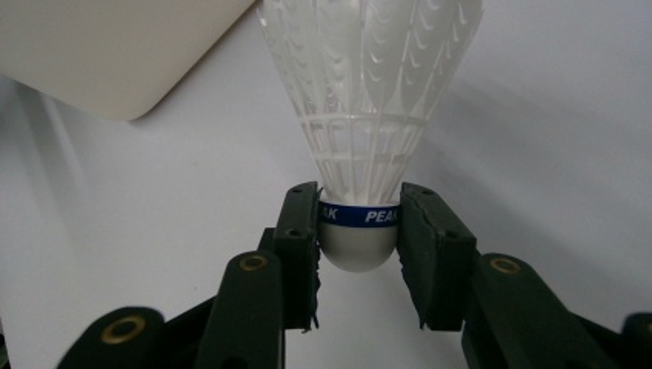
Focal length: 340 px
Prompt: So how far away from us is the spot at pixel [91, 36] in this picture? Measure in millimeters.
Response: 169

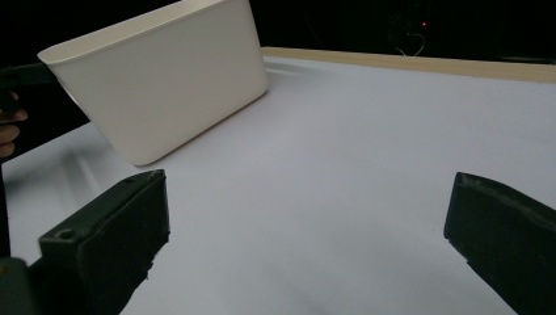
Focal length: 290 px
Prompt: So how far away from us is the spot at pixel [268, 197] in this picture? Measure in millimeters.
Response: 269

